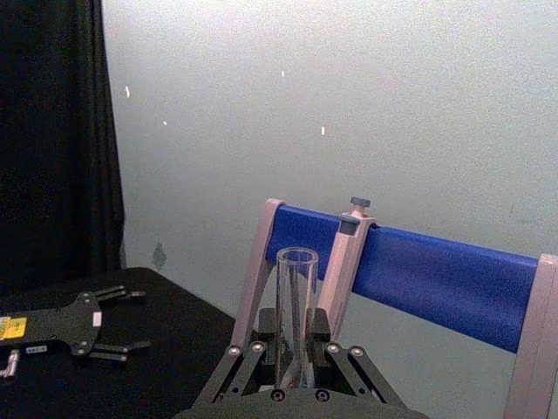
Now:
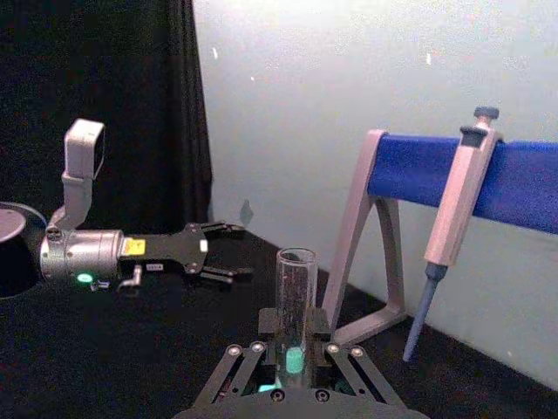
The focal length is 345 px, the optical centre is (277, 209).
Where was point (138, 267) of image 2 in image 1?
[14, 353]
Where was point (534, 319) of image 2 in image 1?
[415, 369]
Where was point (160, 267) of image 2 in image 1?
[44, 349]
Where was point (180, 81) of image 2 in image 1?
[88, 117]
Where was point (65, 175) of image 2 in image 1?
out of view
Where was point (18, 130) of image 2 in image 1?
out of view
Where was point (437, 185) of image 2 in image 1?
[324, 259]
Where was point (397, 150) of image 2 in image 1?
[291, 220]
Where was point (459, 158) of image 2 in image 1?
[338, 241]
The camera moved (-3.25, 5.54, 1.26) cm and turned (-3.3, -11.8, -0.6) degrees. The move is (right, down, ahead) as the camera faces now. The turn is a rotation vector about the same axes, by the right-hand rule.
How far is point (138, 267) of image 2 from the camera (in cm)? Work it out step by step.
Same point in image 1: (14, 353)
Lens distortion: small
With the camera's turn undone = (14, 353) rotated by (3.3, 11.8, 0.6) degrees = (115, 313)
Disparity in y = 313 - 267 = 46 px
Pixels from centre = 313 - 209 = 104 px
Depth = (focal length * move down - pixels from centre * move ahead) / disparity = (345 * 5.54 - 104 * 1.26) / 46 = (1911.3 - 131.04) / 46 = 1780.26 / 46 = 38.7 cm
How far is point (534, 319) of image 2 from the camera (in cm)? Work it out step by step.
Same point in image 1: (415, 369)
Lens distortion: small
With the camera's turn undone = (415, 369) rotated by (3.3, 11.8, 0.6) degrees = (499, 364)
Disparity in y = 364 - 319 = 45 px
Pixels from centre = 364 - 209 = 155 px
Depth = (focal length * move down - pixels from centre * move ahead) / disparity = (345 * 5.54 - 155 * 1.26) / 45 = (1911.3 - 195.3) / 45 = 1716 / 45 = 38.1 cm
